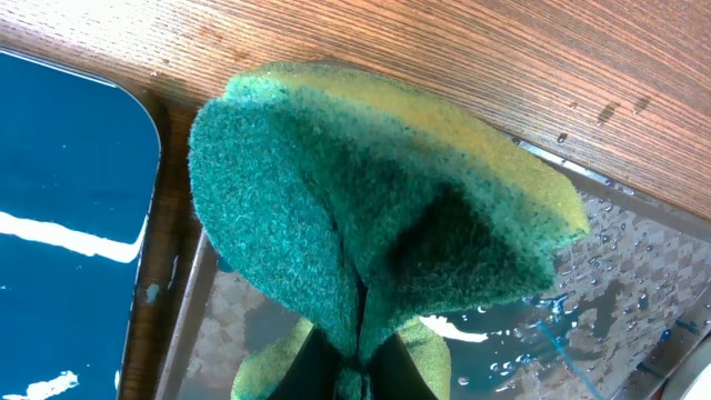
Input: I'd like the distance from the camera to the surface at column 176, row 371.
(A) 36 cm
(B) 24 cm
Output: (B)
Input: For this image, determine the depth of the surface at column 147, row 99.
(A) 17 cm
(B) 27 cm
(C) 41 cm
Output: (A)
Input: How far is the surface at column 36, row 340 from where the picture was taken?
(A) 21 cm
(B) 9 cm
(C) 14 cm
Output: (A)
